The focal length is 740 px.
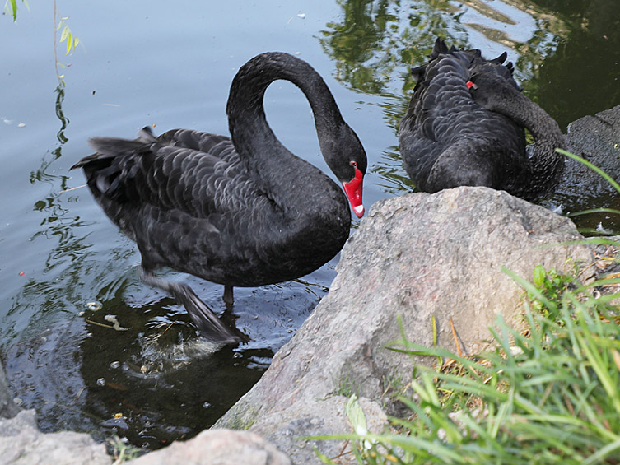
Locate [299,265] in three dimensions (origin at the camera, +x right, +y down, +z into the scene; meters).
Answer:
(-0.06, 0.18, 4.15)

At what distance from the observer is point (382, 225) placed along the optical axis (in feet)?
10.4

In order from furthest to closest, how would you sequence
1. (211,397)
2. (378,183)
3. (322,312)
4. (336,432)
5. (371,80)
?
(371,80) > (378,183) > (211,397) > (322,312) > (336,432)

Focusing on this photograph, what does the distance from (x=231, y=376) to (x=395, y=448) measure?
215 cm

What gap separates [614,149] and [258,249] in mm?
3077

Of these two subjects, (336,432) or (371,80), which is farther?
(371,80)

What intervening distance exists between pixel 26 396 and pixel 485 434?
313cm

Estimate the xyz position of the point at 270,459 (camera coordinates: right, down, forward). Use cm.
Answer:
(-9, 54, 176)

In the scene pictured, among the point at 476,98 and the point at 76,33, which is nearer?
the point at 476,98

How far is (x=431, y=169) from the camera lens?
16.3 feet

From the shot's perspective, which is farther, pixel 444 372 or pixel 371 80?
pixel 371 80

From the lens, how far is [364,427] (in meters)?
2.25

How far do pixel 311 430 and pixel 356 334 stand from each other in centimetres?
48

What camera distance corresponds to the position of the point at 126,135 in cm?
615

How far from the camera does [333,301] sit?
3.06 meters

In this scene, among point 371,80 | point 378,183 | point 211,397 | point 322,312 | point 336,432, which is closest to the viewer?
point 336,432

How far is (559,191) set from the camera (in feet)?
17.9

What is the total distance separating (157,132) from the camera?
6137mm

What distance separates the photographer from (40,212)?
556cm

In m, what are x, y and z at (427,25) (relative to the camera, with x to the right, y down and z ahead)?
(1.21, -2.13, 7.52)

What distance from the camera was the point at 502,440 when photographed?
62.3 inches

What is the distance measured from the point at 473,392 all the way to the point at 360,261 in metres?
1.28

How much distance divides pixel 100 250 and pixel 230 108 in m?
1.56
